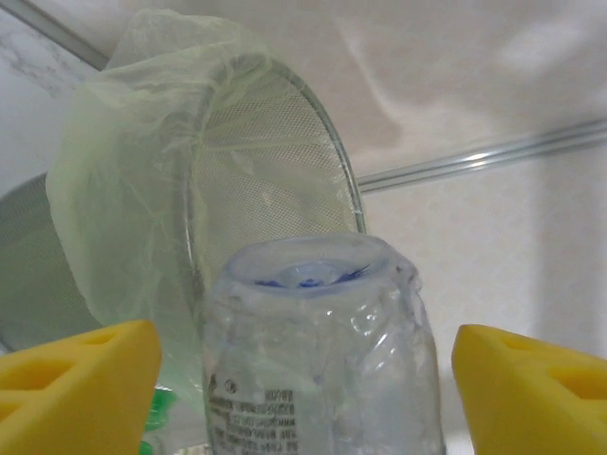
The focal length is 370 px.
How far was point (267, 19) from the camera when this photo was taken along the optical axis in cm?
44.0

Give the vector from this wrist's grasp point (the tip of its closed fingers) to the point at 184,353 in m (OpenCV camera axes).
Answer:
(-0.058, 0.032, 0.084)

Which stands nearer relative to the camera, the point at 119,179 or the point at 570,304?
the point at 119,179

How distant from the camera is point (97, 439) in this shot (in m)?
0.070

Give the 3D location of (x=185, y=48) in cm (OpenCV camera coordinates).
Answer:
(-6.5, -9.9, 20.6)

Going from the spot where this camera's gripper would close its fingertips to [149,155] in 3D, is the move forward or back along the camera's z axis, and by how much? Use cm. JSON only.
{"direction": "forward", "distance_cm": 7.2}

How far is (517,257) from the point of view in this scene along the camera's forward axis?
2.338 feet

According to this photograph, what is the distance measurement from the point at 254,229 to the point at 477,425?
0.369 metres

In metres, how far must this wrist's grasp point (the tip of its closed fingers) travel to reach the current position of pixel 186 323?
0.095

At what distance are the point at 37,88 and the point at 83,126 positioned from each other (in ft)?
0.946

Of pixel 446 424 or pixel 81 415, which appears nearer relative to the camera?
pixel 81 415

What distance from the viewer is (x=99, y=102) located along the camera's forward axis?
0.608ft

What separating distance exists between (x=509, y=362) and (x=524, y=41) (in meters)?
0.547

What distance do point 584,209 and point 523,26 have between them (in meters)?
0.400

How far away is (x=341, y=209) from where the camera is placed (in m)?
0.389

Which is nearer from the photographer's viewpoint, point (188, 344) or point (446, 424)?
point (188, 344)

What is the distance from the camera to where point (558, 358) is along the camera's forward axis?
2.82 inches

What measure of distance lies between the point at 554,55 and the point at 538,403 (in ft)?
1.967

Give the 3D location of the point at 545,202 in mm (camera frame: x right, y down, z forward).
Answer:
(472, -46, 712)

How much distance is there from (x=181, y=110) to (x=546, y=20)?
485mm

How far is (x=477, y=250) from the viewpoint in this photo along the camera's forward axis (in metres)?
0.750

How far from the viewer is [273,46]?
483mm

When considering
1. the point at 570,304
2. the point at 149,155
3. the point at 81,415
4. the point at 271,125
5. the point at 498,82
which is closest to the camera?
the point at 81,415

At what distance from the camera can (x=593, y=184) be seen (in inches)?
26.88

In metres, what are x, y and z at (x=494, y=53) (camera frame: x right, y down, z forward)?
(0.261, -0.234, 0.498)

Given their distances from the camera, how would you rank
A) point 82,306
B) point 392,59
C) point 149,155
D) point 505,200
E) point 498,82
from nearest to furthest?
point 149,155 → point 82,306 → point 392,59 → point 498,82 → point 505,200

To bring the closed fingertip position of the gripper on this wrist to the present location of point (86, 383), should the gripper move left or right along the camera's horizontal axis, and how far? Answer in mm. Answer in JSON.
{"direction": "left", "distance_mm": 40}
